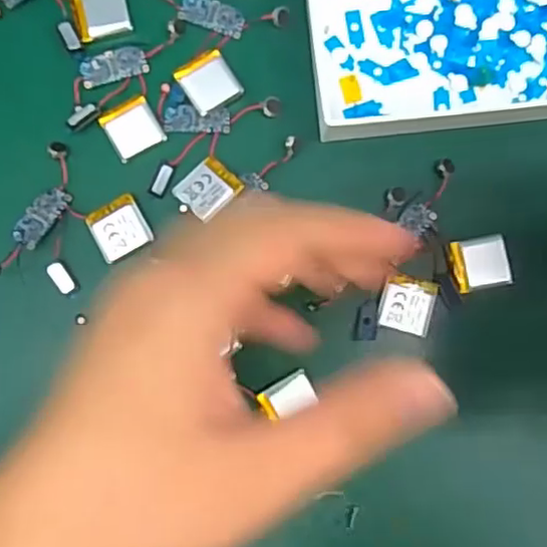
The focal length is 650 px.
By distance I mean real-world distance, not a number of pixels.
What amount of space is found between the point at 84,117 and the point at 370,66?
0.405ft

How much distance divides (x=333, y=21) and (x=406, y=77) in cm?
4.0

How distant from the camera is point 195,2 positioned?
0.28 meters

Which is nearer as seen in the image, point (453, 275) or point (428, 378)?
point (428, 378)

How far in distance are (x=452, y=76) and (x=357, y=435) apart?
18.0cm

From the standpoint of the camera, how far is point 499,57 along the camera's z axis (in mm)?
279

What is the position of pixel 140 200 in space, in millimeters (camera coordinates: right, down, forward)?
(-56, -31, 272)

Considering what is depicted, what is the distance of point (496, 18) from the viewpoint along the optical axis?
10.99 inches

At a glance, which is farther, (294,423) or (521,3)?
(521,3)

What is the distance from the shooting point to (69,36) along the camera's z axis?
0.910ft

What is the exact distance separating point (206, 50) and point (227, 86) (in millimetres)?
20

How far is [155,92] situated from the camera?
0.916 feet

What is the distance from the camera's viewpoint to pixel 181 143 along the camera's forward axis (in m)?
0.28

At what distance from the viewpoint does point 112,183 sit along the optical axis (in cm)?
27.5

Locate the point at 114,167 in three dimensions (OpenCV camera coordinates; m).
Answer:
(-0.067, -0.045, 0.276)

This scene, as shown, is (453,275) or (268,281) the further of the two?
(453,275)

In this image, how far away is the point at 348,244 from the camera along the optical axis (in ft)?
0.62

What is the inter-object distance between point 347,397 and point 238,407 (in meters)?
0.03

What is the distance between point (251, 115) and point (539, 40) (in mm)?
126

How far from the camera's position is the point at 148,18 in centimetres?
28.1

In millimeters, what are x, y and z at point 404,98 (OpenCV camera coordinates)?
(56, -74, 278)
